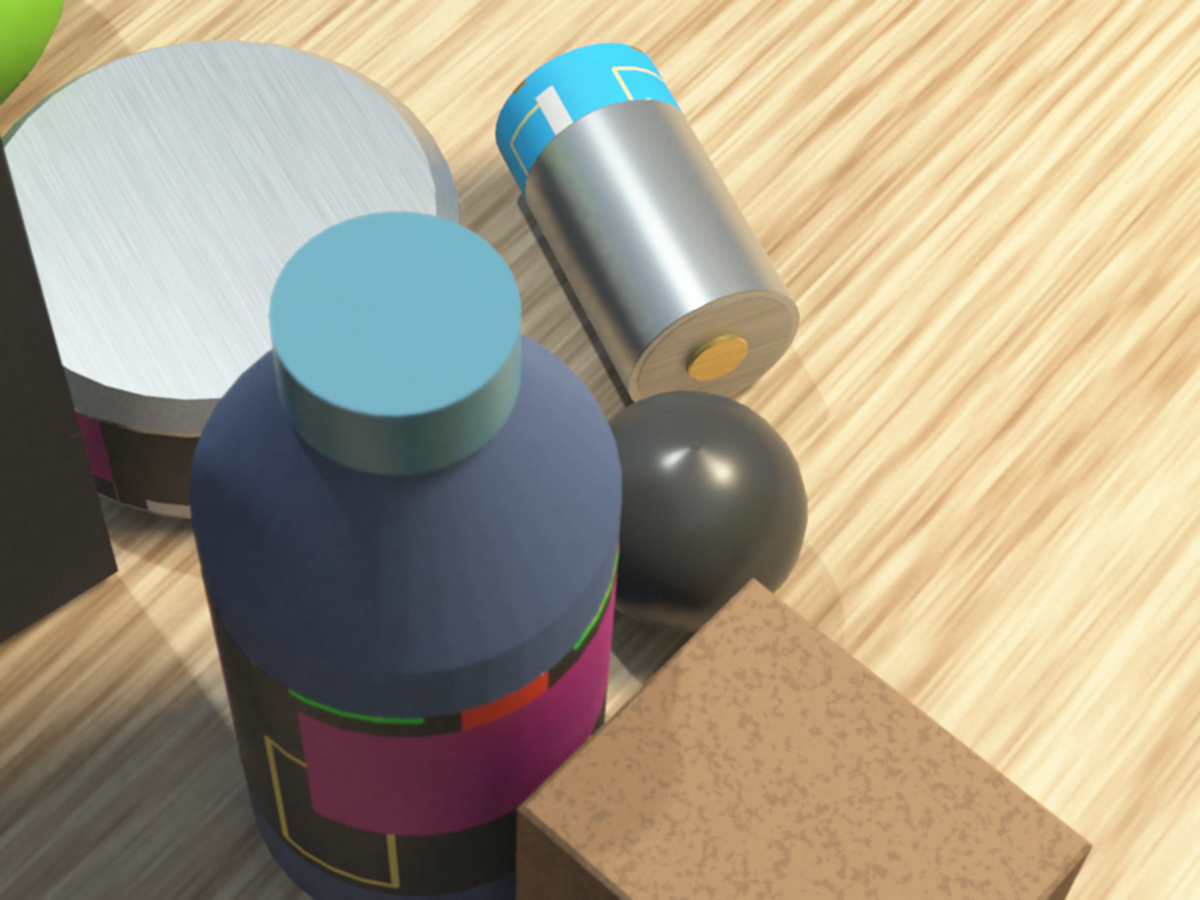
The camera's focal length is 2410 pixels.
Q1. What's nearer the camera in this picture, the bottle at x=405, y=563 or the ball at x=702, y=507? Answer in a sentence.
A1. Between the ball at x=702, y=507 and the bottle at x=405, y=563, the nearer to the camera turns out to be the bottle.

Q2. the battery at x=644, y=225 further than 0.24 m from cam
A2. Yes

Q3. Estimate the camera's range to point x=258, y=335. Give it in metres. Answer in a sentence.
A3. The image puts point x=258, y=335 at a depth of 0.395 m.

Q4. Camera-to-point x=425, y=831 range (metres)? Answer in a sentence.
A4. In this image, the depth of point x=425, y=831 is roughly 0.344 m.

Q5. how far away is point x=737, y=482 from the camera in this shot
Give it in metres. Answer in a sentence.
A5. The depth of point x=737, y=482 is 0.379 m.

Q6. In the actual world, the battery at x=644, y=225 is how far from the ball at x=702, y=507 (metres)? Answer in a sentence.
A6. The real-world distance between the battery at x=644, y=225 and the ball at x=702, y=507 is approximately 0.061 m.

